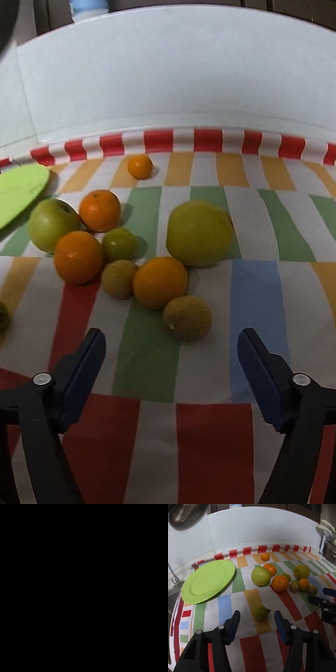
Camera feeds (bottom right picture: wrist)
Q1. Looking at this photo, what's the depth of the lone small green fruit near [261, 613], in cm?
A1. 13 cm or so.

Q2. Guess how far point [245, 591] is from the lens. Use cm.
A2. It's about 20 cm away.

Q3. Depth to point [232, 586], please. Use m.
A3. It's 0.21 m away.

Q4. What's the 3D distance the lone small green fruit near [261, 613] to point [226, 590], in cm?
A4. 12 cm or so.

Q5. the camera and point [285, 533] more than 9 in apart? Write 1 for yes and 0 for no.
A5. 1

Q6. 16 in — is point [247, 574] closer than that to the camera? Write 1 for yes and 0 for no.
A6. 1

